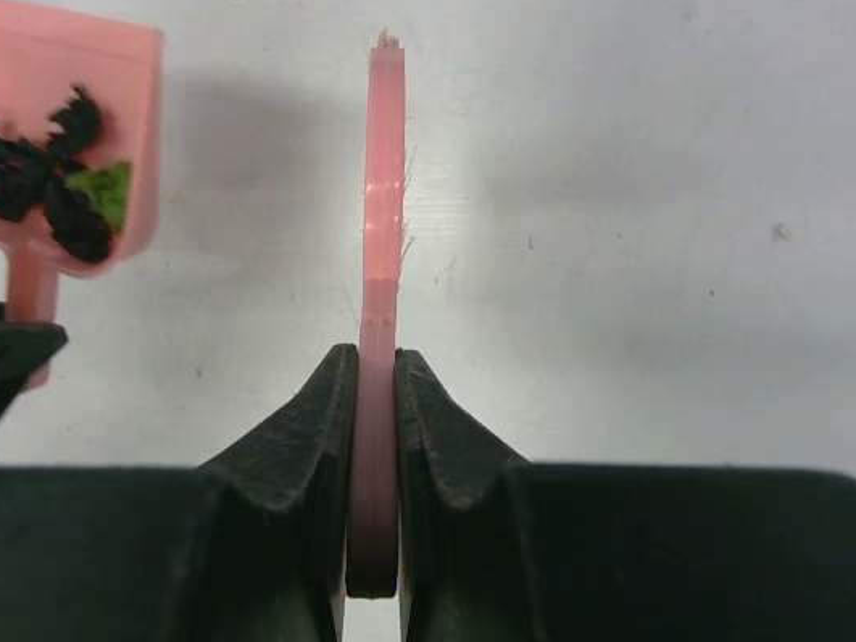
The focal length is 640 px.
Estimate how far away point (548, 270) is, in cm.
40.6
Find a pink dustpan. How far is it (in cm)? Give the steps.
Position in the image: (16, 55)
Edge pixels: (46, 319), (54, 8)
Span in the image = sqrt((54 - 46)**2 + (319 - 8)**2) = 311 px
Physical span ~ 15.9 cm
Depth = focal length * physical span / span in the image = 640 * 15.9 / 311 = 32.7 cm
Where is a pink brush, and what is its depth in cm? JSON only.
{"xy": [371, 575], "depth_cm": 10.7}
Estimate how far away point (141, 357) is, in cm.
48.1
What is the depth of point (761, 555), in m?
0.031
